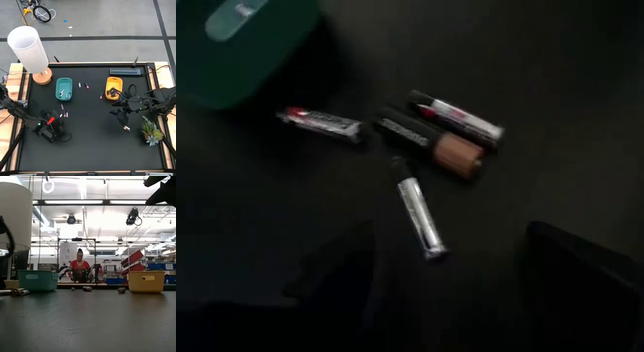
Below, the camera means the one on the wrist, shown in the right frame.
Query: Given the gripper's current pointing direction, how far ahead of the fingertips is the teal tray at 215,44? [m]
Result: 0.046m
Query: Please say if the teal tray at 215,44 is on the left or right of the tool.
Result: Left
